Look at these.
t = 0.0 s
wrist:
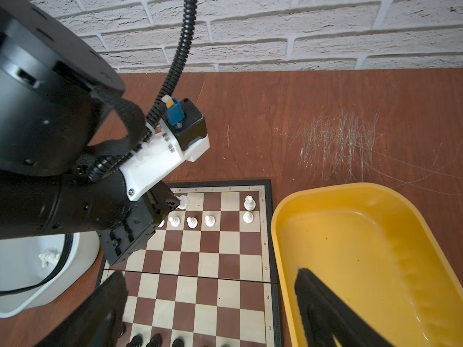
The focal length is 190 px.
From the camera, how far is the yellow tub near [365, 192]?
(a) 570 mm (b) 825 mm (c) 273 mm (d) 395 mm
(c) 273 mm
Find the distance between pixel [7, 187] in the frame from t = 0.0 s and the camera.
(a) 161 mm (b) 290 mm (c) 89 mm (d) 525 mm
(c) 89 mm
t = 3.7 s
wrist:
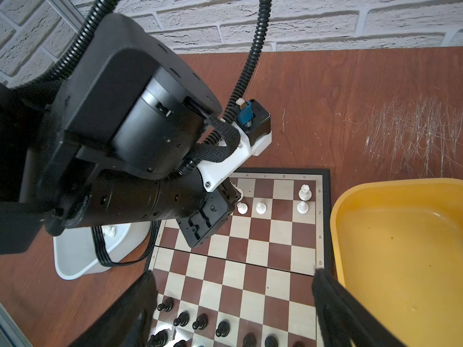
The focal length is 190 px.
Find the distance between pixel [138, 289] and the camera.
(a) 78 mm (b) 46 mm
(a) 78 mm
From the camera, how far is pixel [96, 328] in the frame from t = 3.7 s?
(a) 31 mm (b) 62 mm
(b) 62 mm
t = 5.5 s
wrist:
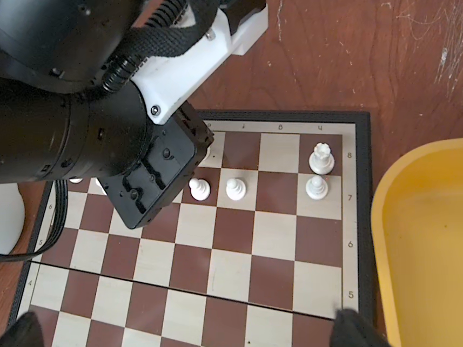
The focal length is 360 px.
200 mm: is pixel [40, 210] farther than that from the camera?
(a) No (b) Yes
(b) Yes
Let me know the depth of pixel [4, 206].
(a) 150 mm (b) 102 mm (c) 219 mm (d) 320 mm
(d) 320 mm
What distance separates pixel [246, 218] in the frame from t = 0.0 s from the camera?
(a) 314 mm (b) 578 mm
(a) 314 mm
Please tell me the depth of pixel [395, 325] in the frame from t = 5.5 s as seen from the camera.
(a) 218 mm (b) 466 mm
(a) 218 mm
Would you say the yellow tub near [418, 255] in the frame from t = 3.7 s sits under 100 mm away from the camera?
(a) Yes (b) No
(b) No
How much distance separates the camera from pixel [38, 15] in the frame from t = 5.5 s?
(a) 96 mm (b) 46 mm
(a) 96 mm
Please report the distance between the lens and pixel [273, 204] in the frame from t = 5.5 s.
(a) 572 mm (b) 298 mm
(b) 298 mm
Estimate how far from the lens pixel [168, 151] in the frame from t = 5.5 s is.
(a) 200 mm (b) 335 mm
(a) 200 mm
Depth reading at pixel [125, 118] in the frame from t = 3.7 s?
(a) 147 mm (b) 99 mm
(b) 99 mm
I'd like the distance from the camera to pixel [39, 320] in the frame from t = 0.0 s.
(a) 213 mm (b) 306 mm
(b) 306 mm
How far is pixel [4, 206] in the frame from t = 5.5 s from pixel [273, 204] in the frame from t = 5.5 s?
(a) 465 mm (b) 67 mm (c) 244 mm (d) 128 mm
(c) 244 mm
